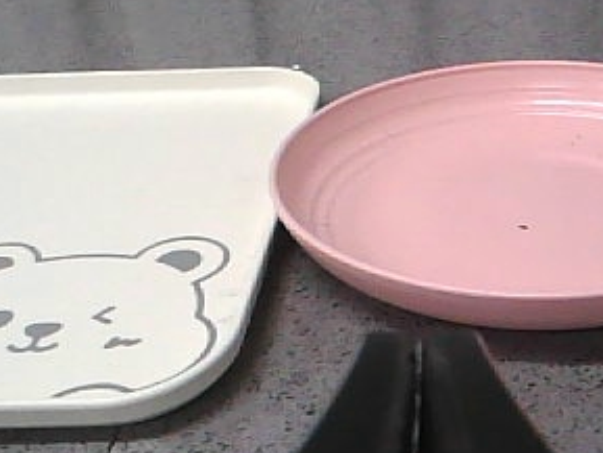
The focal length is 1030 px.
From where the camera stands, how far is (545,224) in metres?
0.375

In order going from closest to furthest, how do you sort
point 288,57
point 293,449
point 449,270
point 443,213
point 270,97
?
point 293,449 < point 449,270 < point 443,213 < point 270,97 < point 288,57

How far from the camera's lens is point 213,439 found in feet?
0.981

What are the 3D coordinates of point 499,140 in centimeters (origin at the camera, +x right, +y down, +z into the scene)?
(8.5, -3.6, 43.7)

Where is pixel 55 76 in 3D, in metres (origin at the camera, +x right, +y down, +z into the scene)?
(-0.125, -0.077, 0.544)

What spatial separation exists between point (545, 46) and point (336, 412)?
1.661 feet

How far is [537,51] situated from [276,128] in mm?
174

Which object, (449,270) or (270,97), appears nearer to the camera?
(449,270)

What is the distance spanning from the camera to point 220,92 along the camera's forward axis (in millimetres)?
527

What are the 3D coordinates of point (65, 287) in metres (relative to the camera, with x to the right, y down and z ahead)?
(-0.081, 0.021, 0.374)

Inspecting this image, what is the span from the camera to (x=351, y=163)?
0.423 metres

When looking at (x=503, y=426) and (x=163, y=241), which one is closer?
(x=503, y=426)

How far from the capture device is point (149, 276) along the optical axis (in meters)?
0.375

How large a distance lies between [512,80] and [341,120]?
0.086 m

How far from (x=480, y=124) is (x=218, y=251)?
137 millimetres

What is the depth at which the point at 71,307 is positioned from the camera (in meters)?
0.363

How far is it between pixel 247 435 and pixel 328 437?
0.692 ft

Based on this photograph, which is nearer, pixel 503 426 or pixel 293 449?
pixel 503 426

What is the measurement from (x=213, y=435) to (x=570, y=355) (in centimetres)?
10.8

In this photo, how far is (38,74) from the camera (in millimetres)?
547

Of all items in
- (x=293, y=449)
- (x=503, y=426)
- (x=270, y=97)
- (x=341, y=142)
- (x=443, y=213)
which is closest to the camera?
(x=503, y=426)

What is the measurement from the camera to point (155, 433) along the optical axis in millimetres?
305

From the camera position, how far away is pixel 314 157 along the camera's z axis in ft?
1.368
